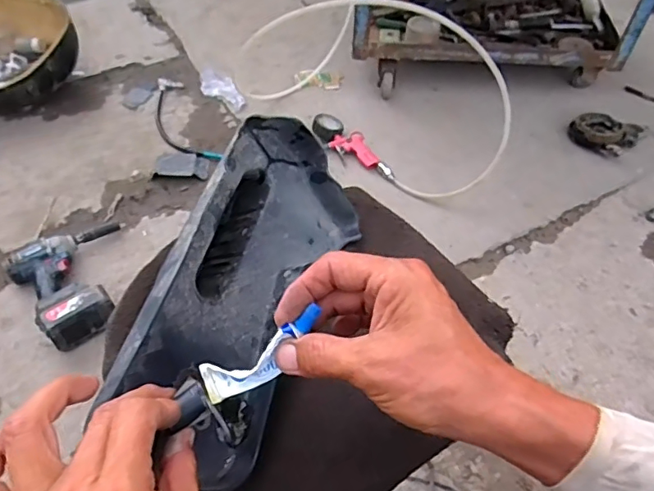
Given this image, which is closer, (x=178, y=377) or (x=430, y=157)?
(x=178, y=377)

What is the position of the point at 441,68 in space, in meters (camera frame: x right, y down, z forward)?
(0.282, -0.437, 1.304)

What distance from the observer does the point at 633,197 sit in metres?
1.088

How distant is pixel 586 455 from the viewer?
255 millimetres

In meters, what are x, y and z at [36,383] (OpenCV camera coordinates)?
(-0.483, 0.230, 0.884)

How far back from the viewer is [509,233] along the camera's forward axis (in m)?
1.042

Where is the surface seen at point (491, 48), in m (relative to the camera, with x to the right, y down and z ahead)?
(0.378, -0.452, 1.214)

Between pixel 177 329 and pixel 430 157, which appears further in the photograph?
pixel 430 157

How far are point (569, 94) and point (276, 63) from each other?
75.9cm

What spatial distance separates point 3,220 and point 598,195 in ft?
4.076

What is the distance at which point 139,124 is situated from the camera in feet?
4.218

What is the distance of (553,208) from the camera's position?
1082 millimetres

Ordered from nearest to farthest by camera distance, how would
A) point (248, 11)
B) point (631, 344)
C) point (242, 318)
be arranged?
point (242, 318)
point (631, 344)
point (248, 11)

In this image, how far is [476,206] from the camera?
3.501 ft

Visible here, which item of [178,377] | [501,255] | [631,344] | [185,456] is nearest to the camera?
[185,456]

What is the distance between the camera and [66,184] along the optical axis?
1177mm

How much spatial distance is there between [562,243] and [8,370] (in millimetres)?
1042

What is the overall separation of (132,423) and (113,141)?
44.14 inches

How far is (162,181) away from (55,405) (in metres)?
0.959

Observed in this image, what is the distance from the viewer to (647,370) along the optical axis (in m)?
0.888

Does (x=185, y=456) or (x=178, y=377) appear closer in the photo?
(x=185, y=456)

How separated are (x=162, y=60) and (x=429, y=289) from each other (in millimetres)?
1366

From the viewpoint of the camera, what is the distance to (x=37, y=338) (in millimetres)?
945
